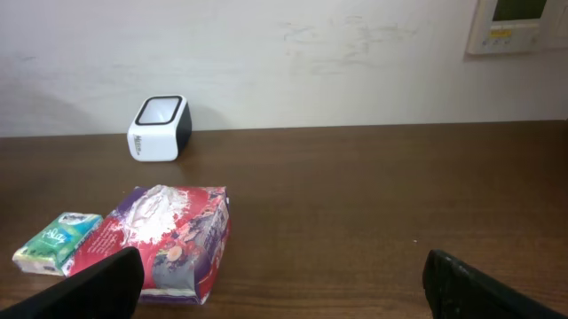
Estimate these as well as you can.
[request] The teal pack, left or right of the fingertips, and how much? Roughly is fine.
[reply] 0.25 m left
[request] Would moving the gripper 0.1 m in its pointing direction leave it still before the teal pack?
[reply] Yes
